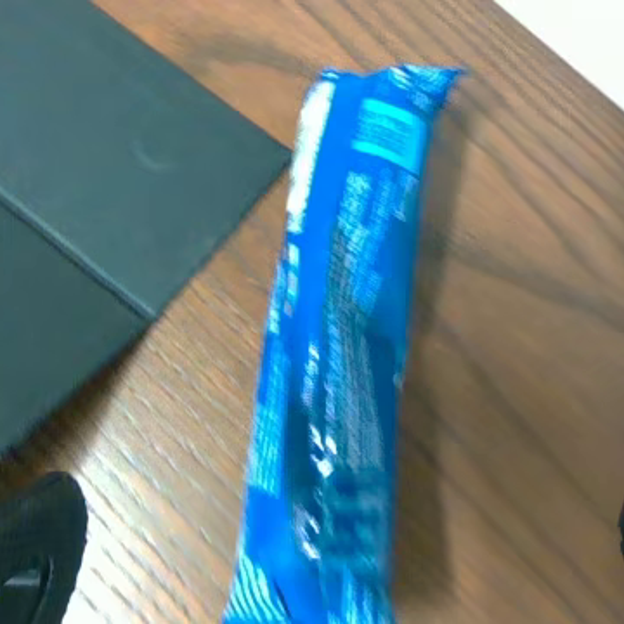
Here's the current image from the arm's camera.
**How much more must the gripper move forward for its fingers to be level with the blue snack packet at pixel (x=312, y=571)? Round it.**
The blue snack packet at pixel (x=312, y=571): 4cm.

**Which way is the blue snack packet at pixel (x=312, y=571) from the fingertips, left or right, and how far? Round it.**
1cm left to line up with the blue snack packet at pixel (x=312, y=571).

**To aim the TCP right at the blue snack packet at pixel (x=312, y=571), is that up or down in the image?**
I'd say down.

